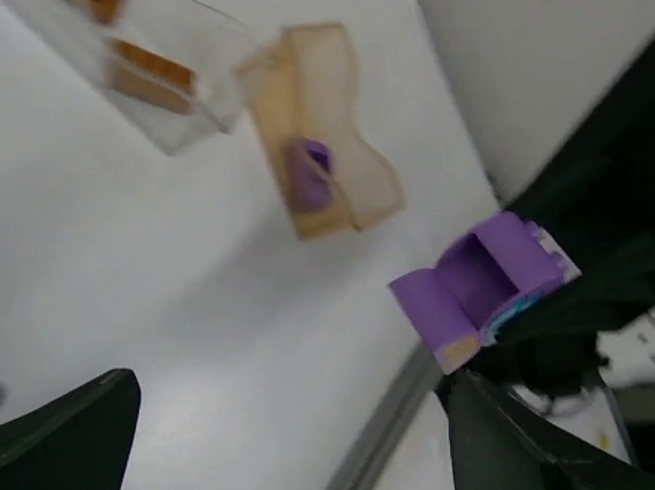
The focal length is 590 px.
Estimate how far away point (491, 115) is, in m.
0.793
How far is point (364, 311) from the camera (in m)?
0.561
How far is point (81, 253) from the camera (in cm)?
36.5
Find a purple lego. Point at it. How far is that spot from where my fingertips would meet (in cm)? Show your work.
Where the fingertips would meet: pixel (276, 387), depth ≈ 14.9 cm
Purple lego: pixel (495, 271), depth ≈ 22.4 cm
Forward = object depth - fingertip depth = 22.4 - 14.9 = 7.5 cm
Right of the fingertips ≈ 8.0 cm
Down from the fingertips ≈ -3.6 cm
Total distance = sqrt(forward^2 + right^2 + down^2) = sqrt(7.5^2 + 8.0^2 + (-3.6)^2) = 11.5 cm
